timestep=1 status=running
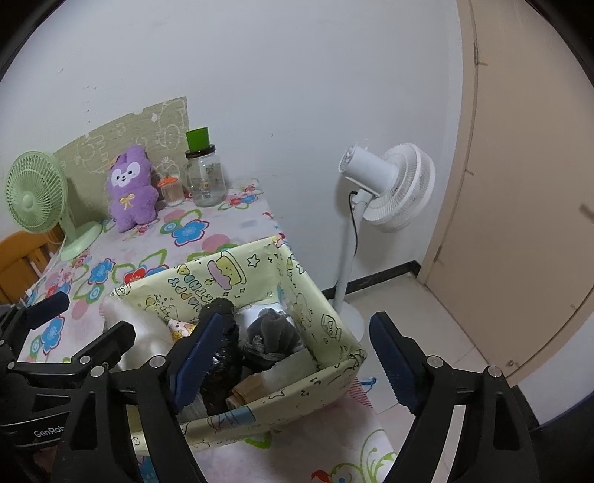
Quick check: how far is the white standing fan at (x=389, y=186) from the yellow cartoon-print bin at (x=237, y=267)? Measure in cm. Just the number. 52.5
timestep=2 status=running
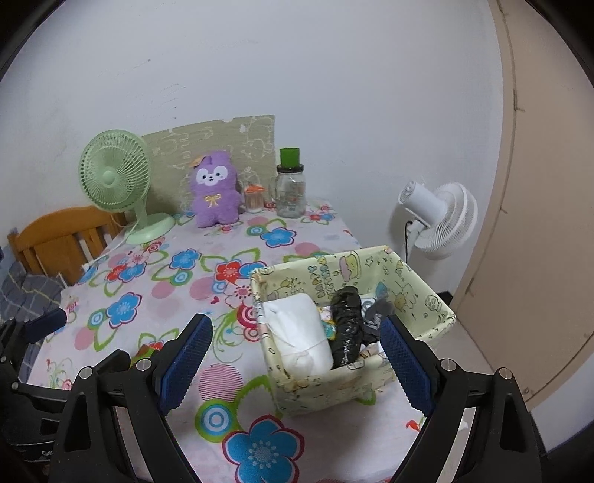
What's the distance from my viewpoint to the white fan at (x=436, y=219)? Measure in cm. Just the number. 64.4
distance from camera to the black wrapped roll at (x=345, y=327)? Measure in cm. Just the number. 23.7
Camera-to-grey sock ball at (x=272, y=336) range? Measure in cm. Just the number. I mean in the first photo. 19.7
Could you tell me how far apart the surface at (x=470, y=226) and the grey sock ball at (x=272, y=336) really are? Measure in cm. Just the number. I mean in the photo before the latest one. 104.7
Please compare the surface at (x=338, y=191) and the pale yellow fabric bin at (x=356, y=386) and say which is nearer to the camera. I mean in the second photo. pale yellow fabric bin at (x=356, y=386)
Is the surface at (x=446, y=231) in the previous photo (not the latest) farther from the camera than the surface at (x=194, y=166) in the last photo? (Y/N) Y
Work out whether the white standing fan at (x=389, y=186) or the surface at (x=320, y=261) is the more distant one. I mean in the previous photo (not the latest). surface at (x=320, y=261)
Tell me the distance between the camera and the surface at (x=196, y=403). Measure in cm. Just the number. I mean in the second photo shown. 21.5
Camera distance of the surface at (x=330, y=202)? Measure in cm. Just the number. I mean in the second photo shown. 77.4
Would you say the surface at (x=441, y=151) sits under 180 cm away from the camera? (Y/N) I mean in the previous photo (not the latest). Y
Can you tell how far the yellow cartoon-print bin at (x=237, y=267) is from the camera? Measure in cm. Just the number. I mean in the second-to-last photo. 23.1
